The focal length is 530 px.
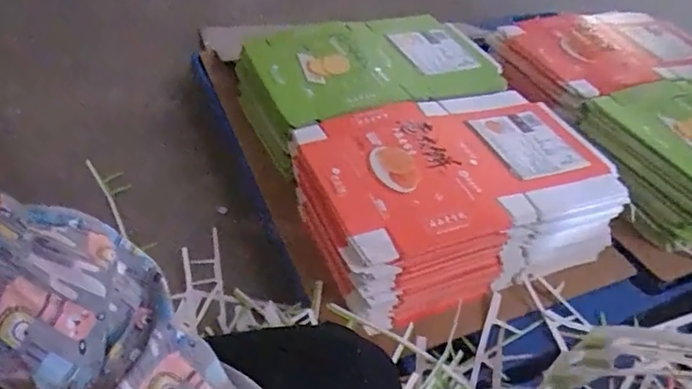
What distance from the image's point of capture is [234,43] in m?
1.244

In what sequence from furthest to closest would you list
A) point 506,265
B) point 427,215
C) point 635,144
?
point 635,144, point 506,265, point 427,215

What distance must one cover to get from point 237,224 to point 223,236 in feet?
0.150

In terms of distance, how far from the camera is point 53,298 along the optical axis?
27.6 centimetres

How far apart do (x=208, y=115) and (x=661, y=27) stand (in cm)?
110.9

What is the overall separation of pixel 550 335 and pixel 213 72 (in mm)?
976

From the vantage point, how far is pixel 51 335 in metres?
0.275

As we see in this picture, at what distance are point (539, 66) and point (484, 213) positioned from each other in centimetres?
65.4

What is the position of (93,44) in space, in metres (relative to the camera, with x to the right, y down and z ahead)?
(-0.797, -0.473, 1.685)

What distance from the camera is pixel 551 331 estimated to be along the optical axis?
806 mm

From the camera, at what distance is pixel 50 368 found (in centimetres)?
27.9

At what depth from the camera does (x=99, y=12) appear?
1731 mm

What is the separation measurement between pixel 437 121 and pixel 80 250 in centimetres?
70.0

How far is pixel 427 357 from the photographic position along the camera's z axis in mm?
698

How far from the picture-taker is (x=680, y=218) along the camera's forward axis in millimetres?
930

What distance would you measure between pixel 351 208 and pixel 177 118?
83.5 centimetres

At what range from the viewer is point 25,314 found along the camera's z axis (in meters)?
0.268

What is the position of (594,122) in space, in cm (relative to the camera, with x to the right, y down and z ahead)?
(49.7, -14.5, 106.5)

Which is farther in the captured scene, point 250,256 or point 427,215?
point 250,256

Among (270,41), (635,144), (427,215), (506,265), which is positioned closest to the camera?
(427,215)

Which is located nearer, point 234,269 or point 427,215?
point 427,215

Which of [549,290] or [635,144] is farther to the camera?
[635,144]

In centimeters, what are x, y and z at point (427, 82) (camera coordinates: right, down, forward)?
(16.4, -22.4, 106.8)
